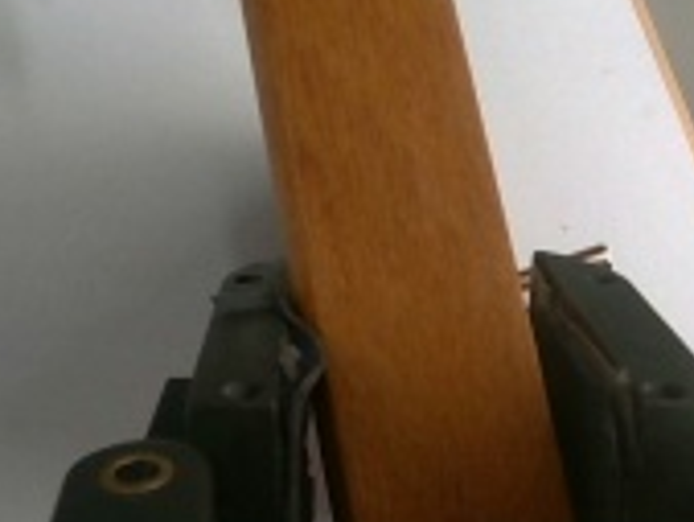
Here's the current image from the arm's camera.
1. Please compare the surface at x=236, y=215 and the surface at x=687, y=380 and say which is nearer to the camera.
the surface at x=687, y=380
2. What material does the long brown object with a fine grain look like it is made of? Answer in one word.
Wood
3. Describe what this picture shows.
A long brown piece of wood sits between two dark gripper jaws, with pale grey and white surfaces behind it.
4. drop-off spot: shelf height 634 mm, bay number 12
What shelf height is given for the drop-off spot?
The shelf height given is 634 mm.
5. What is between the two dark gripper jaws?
A brown wooden piece is between the jaws.
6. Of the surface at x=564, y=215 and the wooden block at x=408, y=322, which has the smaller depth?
the wooden block at x=408, y=322
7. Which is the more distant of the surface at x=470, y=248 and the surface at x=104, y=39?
the surface at x=104, y=39
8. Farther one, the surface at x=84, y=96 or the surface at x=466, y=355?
the surface at x=84, y=96
